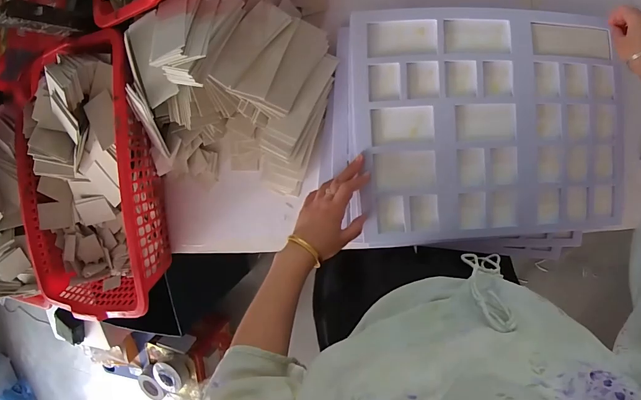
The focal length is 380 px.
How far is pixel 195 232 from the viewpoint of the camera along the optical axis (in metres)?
0.718

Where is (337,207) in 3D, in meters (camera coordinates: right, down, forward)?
(0.023, 0.010, 0.532)

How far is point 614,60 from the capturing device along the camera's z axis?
17.17 inches

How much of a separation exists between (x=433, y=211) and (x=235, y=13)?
0.411 m

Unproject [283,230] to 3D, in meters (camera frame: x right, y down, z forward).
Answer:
(-0.068, 0.053, 0.679)

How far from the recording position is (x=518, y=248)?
1.868ft

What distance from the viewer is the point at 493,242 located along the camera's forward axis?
575mm

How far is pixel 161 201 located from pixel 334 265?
1.278 ft

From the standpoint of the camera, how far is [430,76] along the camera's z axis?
1.672 ft

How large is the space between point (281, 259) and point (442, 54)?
14.32 inches

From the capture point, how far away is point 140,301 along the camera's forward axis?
572 mm

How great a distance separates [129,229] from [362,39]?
0.460 meters

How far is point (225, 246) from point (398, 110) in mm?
404

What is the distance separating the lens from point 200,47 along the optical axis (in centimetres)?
45.9

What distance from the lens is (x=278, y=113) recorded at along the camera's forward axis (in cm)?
56.3

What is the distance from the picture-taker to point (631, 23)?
1.140ft

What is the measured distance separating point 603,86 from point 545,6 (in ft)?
0.582

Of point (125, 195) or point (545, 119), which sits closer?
point (545, 119)

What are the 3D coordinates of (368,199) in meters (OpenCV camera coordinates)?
(0.072, -0.001, 0.566)

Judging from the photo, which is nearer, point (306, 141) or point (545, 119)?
point (545, 119)
